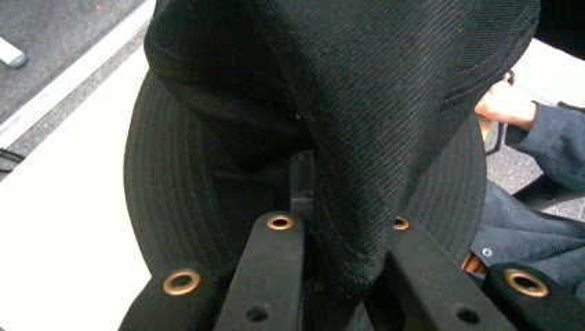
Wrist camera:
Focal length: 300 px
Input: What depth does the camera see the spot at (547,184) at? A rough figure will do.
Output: approximately 0.61 m
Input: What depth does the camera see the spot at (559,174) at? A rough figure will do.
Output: approximately 0.50 m
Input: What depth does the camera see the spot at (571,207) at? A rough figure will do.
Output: approximately 1.13 m
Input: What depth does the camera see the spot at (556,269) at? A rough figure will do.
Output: approximately 0.44 m
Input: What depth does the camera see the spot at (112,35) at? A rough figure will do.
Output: approximately 1.22 m
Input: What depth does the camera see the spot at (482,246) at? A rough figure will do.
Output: approximately 0.47 m
